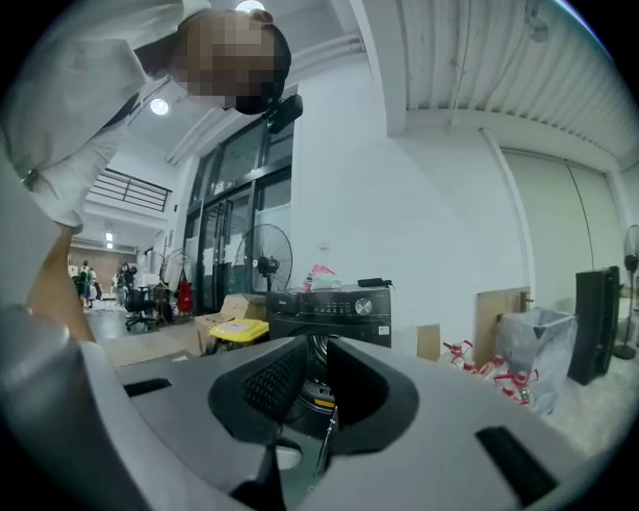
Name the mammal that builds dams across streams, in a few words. The beaver
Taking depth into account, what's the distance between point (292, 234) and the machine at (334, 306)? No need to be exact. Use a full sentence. A straight line from point (292, 234) to the machine at (334, 306) would be 4 feet long.
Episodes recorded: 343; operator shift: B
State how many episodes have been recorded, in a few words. 343 episodes
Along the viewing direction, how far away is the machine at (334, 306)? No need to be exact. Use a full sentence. The depth of the machine at (334, 306) is 2 feet.
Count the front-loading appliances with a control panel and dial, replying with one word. One
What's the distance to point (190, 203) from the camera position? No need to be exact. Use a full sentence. In this image, the depth of point (190, 203) is roughly 11 feet.
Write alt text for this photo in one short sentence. A gripper's view of a dark washing machine in a white-walled room, with a person leaning in at the left.
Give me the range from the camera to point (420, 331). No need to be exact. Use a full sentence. The range from the camera to point (420, 331) is 3 feet.
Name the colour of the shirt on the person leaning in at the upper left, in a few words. White
